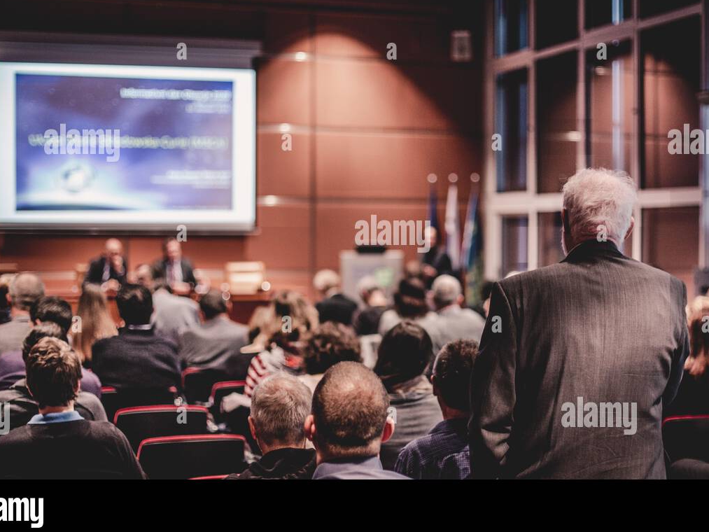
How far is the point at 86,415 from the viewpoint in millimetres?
3251

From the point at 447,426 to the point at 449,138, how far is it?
324 inches

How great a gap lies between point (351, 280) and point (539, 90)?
3.25 meters

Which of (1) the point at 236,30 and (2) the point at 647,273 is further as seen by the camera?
(1) the point at 236,30

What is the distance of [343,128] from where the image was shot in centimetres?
1000

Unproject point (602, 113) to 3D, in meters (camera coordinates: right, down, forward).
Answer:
(2.99, -1.84, 9.77)

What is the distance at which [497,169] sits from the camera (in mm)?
10543

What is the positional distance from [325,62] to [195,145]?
189 cm

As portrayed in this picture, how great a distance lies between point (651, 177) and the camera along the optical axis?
8835 mm

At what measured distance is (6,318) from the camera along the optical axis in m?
5.34

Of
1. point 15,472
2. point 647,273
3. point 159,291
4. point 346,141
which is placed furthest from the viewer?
point 346,141

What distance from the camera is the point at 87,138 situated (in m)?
9.14

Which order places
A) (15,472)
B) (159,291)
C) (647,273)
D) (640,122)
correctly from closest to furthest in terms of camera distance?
1. (647,273)
2. (15,472)
3. (159,291)
4. (640,122)

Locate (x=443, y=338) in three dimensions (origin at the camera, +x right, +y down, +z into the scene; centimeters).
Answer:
(55, 45, 504)

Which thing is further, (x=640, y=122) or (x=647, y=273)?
(x=640, y=122)

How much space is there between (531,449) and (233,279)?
7416 mm

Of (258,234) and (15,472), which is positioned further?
(258,234)

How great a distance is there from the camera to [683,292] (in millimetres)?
1834

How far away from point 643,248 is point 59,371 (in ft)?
23.4

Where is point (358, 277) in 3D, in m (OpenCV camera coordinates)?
(0.05, 0.13, 9.40)

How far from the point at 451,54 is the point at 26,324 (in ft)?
23.6

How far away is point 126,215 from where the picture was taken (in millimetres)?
9286

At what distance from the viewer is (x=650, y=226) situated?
8.94 m
